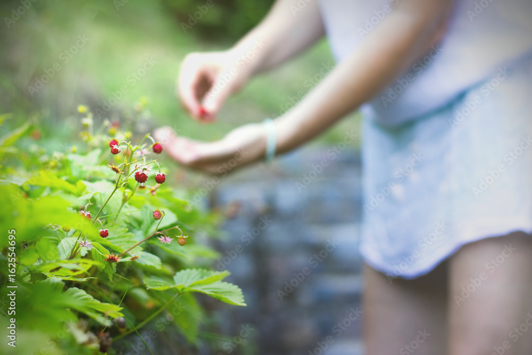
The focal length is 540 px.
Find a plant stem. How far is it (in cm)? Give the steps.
Pixel: (149, 317)
Edges: (114, 340), (182, 294)
Apparent span = √((182 - 114)² + (340 - 294)²) = 82 px
True span ≈ 6.8 cm
Distance from the camera = focal length · true span / apparent span = 540 · 6.8 / 82 = 44.8 cm
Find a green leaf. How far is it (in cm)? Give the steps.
Pixel: (200, 285)
Edges: (144, 277), (241, 291)
Apparent span = √((241 - 144)² + (291 - 277)²) = 98 px
True span ≈ 8.0 cm
Distance from the camera = focal length · true span / apparent span = 540 · 8.0 / 98 = 44.1 cm
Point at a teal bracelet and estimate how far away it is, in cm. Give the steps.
Pixel: (270, 139)
Edges: (269, 118), (270, 160)
Apparent span = √((270 - 269)² + (160 - 118)²) = 42 px
True span ≈ 5.5 cm
Distance from the camera = focal length · true span / apparent span = 540 · 5.5 / 42 = 70.7 cm
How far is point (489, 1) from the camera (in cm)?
60.1
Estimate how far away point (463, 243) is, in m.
0.586
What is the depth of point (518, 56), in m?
0.582
